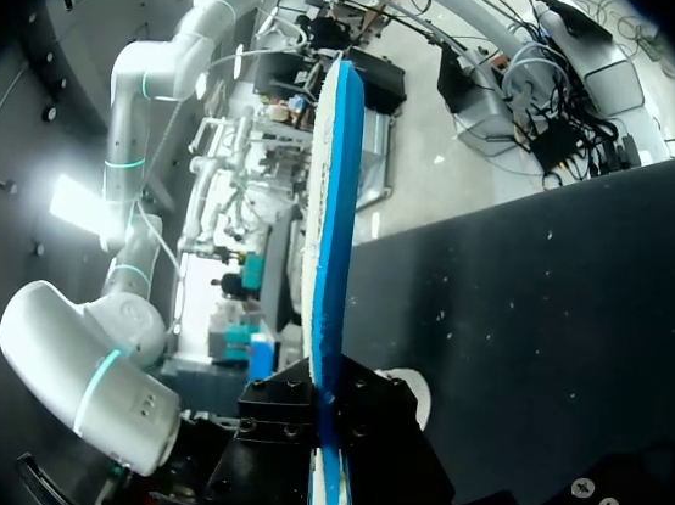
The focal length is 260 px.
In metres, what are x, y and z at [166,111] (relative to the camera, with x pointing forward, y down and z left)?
(3.021, -2.349, 2.718)

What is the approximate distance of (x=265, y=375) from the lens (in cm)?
136.1

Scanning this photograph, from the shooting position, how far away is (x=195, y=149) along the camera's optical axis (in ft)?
5.513

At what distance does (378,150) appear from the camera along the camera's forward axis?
1862mm

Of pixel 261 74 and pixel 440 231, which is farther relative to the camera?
pixel 261 74

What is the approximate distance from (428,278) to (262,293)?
2.018 m

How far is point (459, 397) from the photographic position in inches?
7.75

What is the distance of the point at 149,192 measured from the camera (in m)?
3.300

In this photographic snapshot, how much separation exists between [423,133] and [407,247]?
155.0cm

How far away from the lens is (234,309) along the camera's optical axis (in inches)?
190.72

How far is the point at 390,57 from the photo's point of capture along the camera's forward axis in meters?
2.141

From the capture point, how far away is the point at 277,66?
1.632 m

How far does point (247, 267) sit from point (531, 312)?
2895mm

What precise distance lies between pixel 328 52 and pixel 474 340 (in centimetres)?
437.5

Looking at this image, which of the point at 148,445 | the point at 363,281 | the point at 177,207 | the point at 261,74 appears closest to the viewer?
the point at 148,445

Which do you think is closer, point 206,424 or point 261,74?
point 206,424

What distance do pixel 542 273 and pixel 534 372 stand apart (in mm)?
76

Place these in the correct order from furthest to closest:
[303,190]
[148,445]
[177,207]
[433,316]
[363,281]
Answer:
[177,207]
[303,190]
[363,281]
[433,316]
[148,445]

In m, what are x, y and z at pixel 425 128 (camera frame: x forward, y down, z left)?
(1.536, -0.847, -0.603)

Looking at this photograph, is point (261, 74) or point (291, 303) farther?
point (261, 74)

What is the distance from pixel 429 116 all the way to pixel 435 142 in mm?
255

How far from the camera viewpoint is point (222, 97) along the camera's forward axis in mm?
4386

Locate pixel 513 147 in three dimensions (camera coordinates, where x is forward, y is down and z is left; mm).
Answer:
(780, -421, -694)
